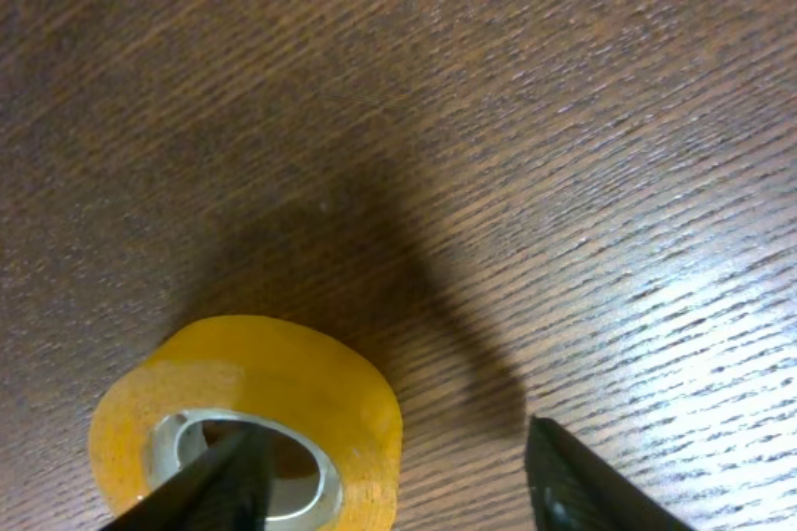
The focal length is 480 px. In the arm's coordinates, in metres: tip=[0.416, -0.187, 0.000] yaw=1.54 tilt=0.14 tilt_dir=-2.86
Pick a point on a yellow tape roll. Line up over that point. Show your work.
Yellow tape roll: at (253, 366)
Spot straight below the gripper: (400, 439)
Error right in the picture ≈ -0.026 m
Error up in the picture ≈ 0.020 m
Picture right, in the arm's axes = (cos(yaw), sin(yaw)) = (cos(1.54), sin(1.54)) = (0.031, 1.000)
Picture up, in the arm's axes = (-sin(yaw), cos(yaw)) = (-1.000, 0.031)
Move = error right × picture right + error up × picture up = -0.026 × (0.031, 1.000) + 0.020 × (-1.000, 0.031) = (-0.021, -0.025) m
New position = tip + move = (0.416, -0.187) + (-0.021, -0.025) = (0.395, -0.212) m
Length of the move = √((-0.021)² + (-0.025)²) = 0.033 m
Already lined up (within 0.02 m)? 0.033 ≥ 0.02, so no
